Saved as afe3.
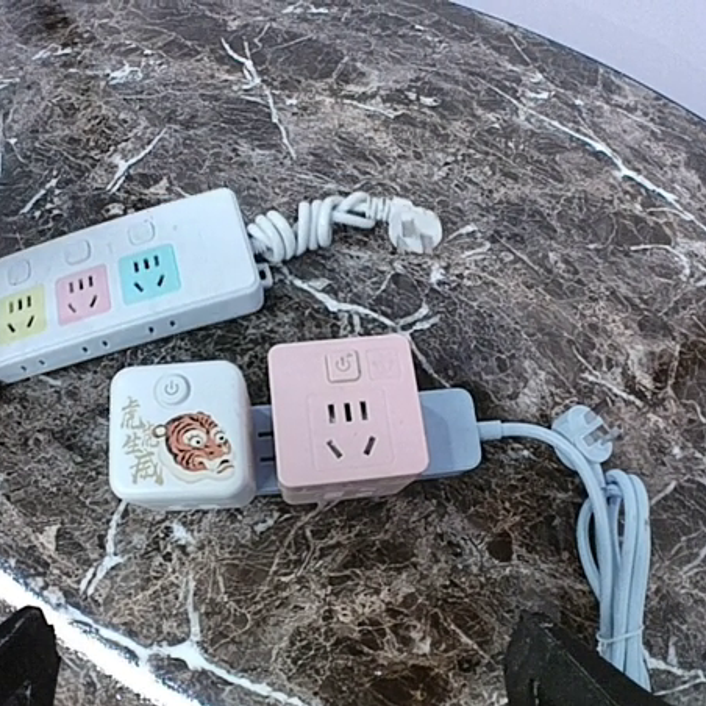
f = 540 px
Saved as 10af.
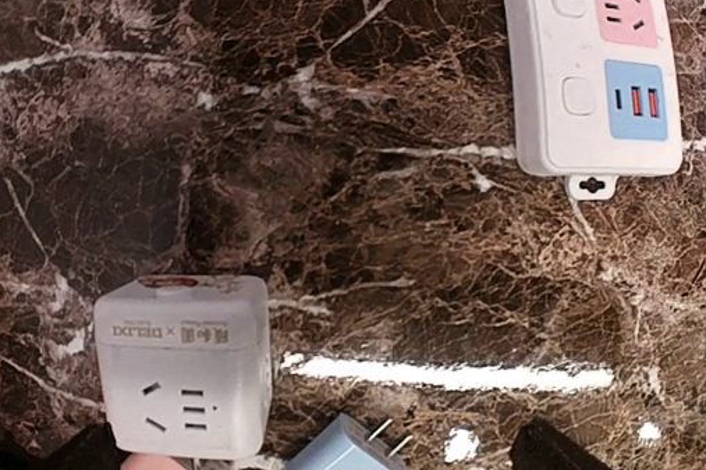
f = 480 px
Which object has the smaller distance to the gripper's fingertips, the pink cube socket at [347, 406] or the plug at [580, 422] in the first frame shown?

pink cube socket

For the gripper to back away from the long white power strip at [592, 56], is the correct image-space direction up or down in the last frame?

down

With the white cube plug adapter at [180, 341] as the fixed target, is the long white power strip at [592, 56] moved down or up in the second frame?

down

